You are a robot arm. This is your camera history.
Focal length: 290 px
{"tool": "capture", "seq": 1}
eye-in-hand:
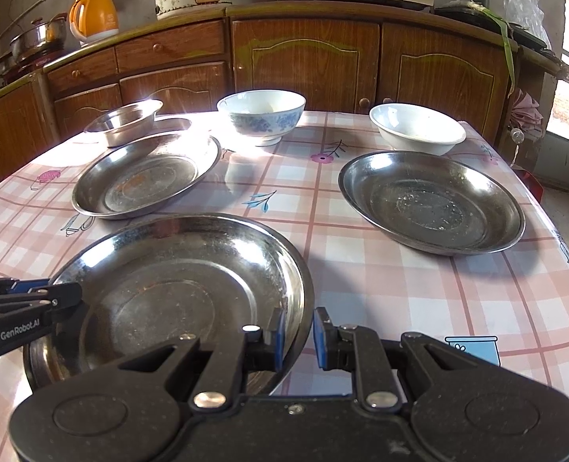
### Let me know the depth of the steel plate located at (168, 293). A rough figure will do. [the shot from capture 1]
20 centimetres

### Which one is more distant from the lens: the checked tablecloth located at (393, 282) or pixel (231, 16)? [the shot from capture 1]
pixel (231, 16)

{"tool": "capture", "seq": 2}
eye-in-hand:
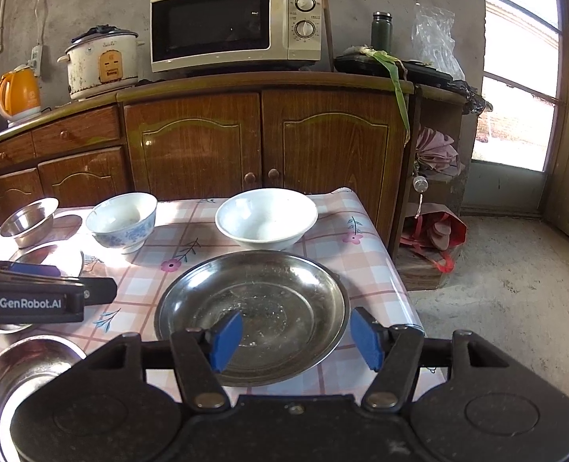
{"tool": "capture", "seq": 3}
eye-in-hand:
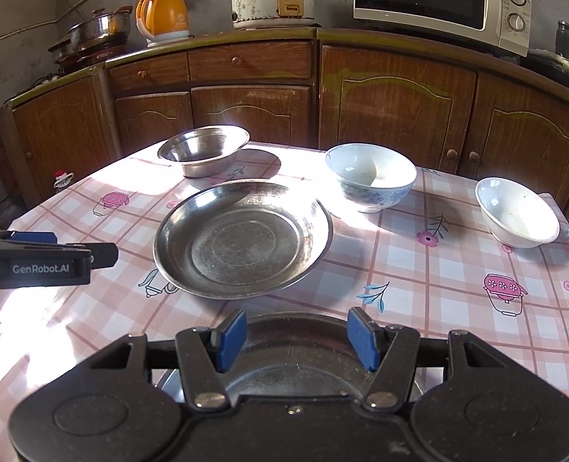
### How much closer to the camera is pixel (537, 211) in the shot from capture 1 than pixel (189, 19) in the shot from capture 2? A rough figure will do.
33 centimetres

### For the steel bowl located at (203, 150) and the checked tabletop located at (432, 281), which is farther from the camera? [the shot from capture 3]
the steel bowl

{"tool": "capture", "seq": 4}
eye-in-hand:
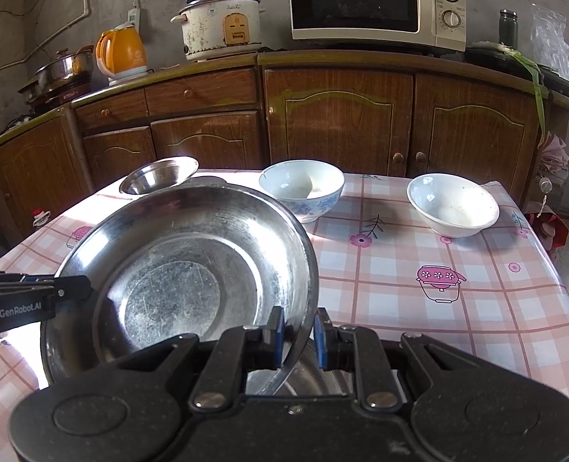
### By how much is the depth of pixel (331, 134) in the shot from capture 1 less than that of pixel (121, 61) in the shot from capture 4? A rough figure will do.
38 centimetres

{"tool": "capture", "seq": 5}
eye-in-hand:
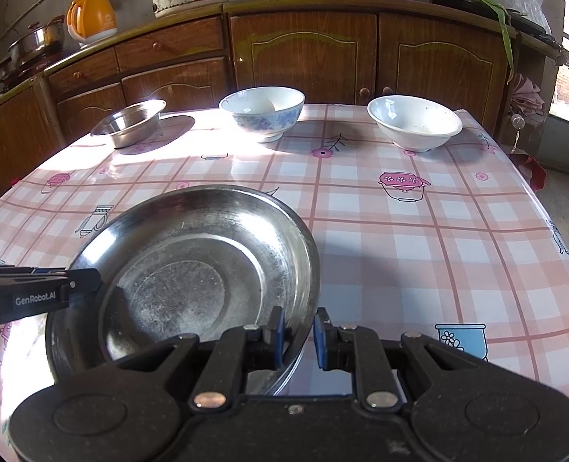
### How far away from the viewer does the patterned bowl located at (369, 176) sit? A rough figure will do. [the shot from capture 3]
44 centimetres

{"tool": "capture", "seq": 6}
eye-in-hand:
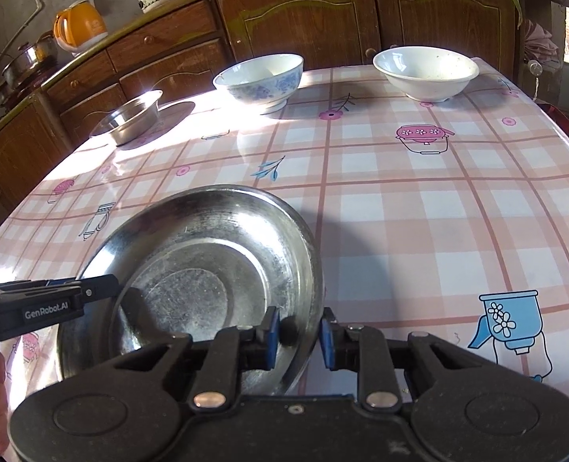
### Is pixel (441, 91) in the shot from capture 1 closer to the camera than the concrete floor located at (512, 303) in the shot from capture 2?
yes

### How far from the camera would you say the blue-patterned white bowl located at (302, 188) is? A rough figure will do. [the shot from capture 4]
49 centimetres

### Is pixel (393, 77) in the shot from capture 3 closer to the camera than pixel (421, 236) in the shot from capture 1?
no

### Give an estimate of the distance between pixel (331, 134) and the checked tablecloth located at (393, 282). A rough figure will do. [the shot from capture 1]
32 centimetres

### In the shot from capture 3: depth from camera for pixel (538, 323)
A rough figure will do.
23 centimetres

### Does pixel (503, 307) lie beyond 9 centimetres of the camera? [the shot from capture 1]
yes

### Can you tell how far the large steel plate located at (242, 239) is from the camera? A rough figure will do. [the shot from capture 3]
37 centimetres

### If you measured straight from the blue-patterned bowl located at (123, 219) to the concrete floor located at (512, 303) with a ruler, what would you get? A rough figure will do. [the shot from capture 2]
129 centimetres

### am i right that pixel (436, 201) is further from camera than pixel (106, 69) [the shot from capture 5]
no

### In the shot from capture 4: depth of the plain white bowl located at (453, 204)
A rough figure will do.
44 centimetres

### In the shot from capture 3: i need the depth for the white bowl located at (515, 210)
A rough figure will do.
37 centimetres

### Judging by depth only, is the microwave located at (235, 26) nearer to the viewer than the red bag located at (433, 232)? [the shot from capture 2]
yes

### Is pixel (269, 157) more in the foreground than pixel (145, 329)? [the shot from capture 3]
no

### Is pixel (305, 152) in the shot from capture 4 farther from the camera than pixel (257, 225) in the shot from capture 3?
yes

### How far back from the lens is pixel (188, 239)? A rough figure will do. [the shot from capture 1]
23 centimetres

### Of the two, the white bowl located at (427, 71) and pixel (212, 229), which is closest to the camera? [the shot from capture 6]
pixel (212, 229)

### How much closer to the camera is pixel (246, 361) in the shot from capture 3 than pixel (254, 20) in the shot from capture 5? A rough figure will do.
37 centimetres

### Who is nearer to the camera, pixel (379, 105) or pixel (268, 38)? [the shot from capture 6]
pixel (379, 105)

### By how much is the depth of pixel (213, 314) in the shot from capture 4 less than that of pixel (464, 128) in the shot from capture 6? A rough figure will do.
10 centimetres

